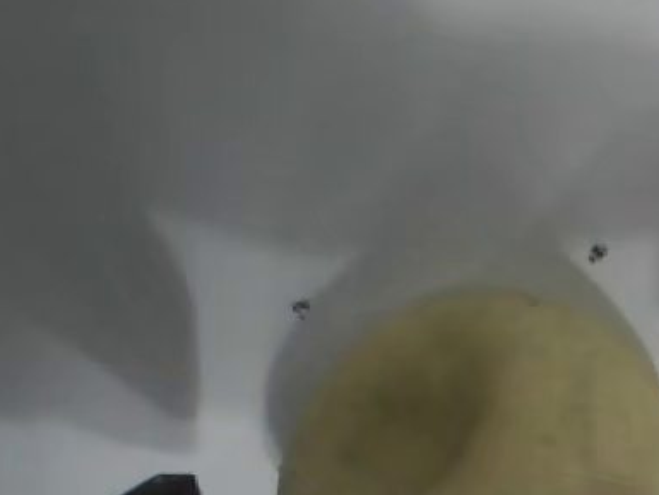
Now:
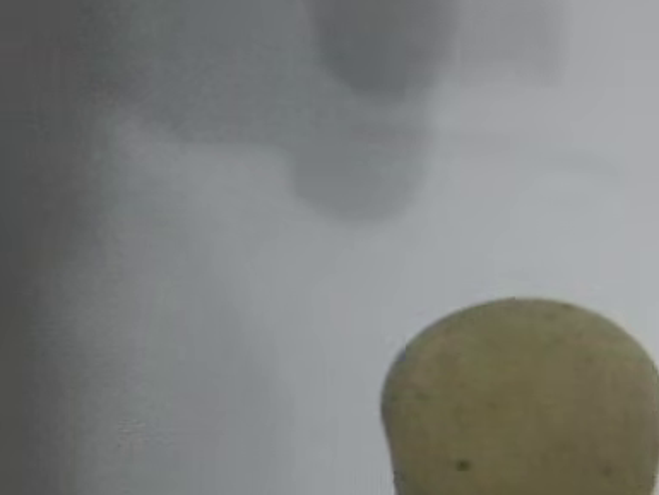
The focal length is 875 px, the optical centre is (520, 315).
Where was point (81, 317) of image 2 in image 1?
out of view
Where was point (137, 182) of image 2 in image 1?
out of view
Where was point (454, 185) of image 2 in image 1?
out of view
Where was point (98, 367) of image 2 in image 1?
out of view
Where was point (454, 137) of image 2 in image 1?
out of view
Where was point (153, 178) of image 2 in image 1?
out of view
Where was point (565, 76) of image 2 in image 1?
out of view
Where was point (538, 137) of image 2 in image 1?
out of view
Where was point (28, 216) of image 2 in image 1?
out of view
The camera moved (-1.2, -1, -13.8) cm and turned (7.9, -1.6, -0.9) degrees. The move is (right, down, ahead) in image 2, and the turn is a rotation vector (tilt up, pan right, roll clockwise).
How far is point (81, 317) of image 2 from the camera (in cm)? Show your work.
Match in image 1: out of view, so can't triangulate
Estimated depth ≈ 27.5 cm
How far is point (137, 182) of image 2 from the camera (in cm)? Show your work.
Match in image 1: out of view, so can't triangulate
Estimated depth ≈ 26.6 cm
